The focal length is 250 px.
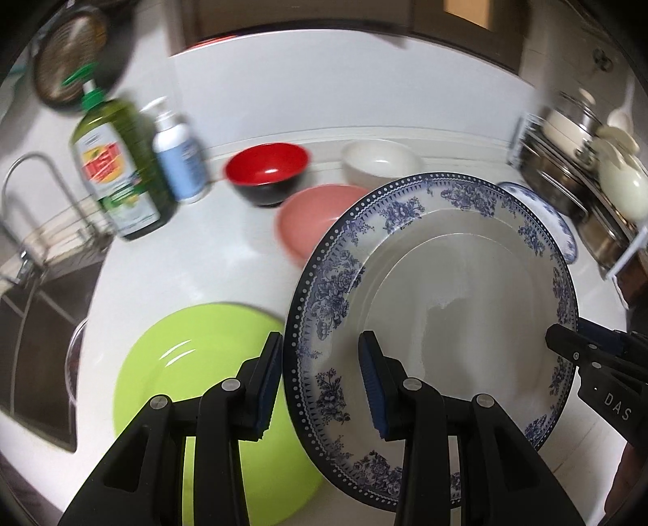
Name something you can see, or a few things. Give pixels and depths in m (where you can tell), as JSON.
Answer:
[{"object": "white bowl", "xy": [377, 162], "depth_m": 0.381}, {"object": "smaller blue plate", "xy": [542, 210]}, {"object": "large blue-and-white floral china plate", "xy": [437, 283], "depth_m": 0.135}, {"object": "pink plate", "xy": [307, 218], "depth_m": 0.285}, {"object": "green bottle", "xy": [118, 170]}]

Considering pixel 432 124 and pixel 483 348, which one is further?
pixel 432 124

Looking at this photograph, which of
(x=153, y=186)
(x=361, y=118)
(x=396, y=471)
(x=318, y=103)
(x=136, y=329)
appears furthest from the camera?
(x=361, y=118)

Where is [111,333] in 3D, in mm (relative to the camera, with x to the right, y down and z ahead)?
(-266, 75, 227)

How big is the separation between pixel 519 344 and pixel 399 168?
0.337 metres

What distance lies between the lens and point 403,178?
13.5cm

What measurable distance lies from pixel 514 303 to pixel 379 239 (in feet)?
0.349

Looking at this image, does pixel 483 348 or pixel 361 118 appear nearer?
pixel 483 348

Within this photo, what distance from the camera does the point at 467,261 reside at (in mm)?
138

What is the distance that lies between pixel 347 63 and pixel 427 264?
1.186 ft

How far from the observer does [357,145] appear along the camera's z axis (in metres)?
0.366

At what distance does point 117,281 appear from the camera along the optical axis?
274 mm

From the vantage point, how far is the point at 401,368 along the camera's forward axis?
0.086 metres

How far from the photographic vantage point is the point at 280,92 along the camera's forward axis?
0.312 meters

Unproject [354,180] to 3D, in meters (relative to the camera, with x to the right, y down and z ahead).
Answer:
(0.047, -0.136, 0.339)

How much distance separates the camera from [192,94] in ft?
0.891

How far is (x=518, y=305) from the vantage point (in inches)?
5.10

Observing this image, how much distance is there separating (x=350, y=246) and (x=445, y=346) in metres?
0.079
